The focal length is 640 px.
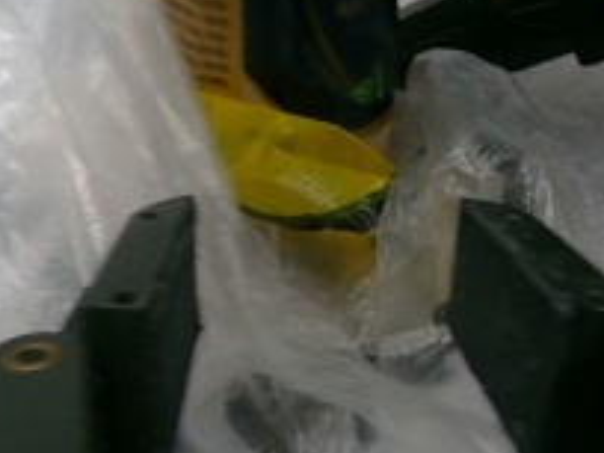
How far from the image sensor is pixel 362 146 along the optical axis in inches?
5.11

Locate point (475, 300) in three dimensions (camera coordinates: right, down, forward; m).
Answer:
(0.024, 0.010, 0.092)

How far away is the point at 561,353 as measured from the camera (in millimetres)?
71

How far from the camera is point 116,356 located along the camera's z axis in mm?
71

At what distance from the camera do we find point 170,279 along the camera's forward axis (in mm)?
79

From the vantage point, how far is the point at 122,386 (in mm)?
72

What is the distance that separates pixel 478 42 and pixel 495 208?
0.259ft

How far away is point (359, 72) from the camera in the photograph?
0.124 metres

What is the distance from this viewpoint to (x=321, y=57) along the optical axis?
0.388 ft

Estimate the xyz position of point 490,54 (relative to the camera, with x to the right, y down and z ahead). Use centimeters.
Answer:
(4.6, -4.3, 16.3)

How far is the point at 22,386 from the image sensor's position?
61 millimetres

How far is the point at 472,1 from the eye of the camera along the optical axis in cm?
16.0

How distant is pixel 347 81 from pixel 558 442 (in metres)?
0.075

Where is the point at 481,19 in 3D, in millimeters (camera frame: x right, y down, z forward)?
(43, -50, 160)
